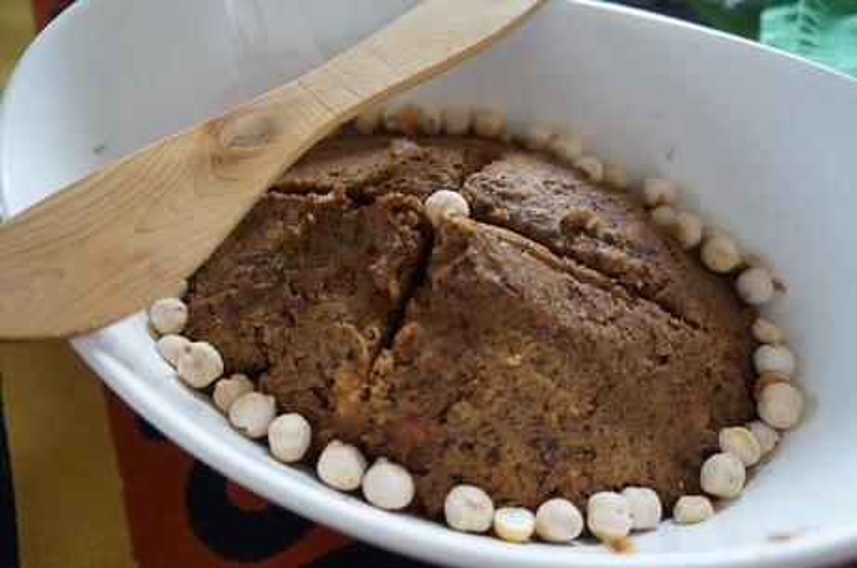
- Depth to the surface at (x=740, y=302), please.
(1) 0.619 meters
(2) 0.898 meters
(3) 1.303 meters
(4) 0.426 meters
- (4) 0.426 meters
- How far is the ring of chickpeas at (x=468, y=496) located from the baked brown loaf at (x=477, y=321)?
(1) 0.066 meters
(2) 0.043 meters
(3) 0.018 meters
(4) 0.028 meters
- (2) 0.043 meters
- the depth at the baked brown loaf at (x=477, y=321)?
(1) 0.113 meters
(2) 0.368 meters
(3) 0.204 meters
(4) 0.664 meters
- (2) 0.368 meters
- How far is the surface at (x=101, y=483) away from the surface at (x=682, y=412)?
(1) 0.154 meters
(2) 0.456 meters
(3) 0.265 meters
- (1) 0.154 meters
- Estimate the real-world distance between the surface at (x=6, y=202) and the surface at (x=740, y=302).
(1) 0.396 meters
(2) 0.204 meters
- (2) 0.204 meters
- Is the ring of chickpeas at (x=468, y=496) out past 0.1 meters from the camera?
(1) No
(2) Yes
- (2) Yes
